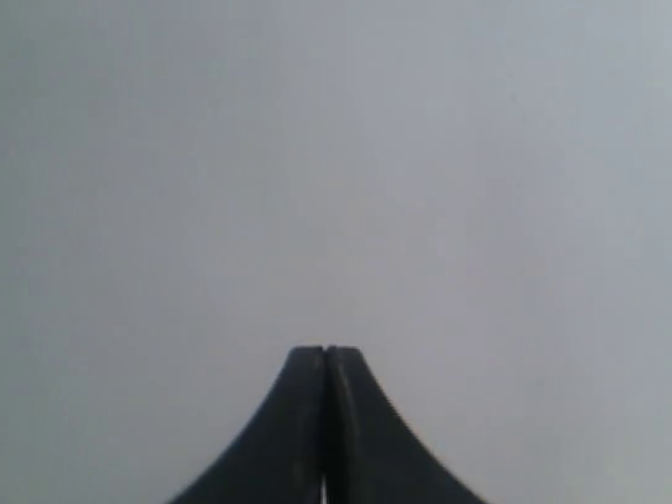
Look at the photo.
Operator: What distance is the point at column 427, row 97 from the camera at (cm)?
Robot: 56.8
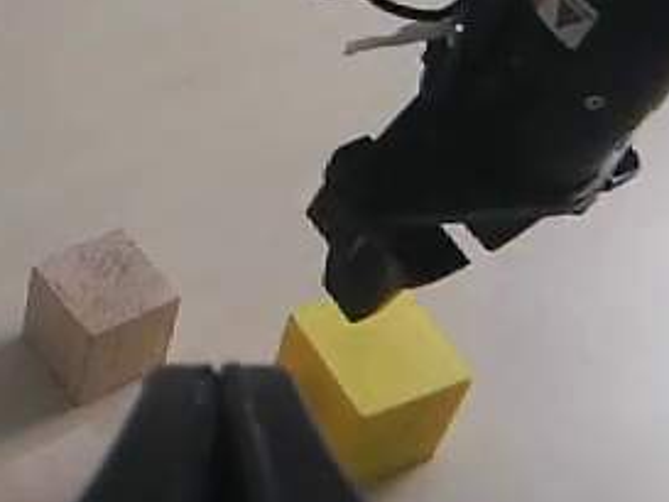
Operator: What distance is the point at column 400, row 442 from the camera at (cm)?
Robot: 55.1
